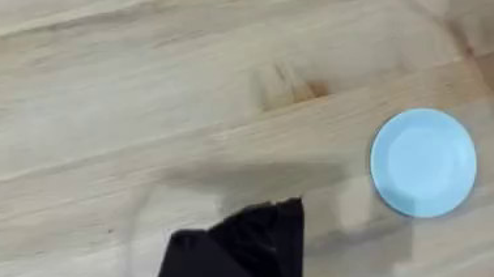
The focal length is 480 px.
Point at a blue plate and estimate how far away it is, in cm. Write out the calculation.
Position in the image: (421, 149)
Edges: (423, 109), (423, 216)
Apparent span = 216 - 109 = 107 px
Real span ≈ 11.3 cm
Depth = focal length × real span / apparent span = 480 × 11.3 / 107 = 50.7 cm
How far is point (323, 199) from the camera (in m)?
0.493
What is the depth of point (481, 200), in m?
0.512
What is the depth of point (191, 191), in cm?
47.9
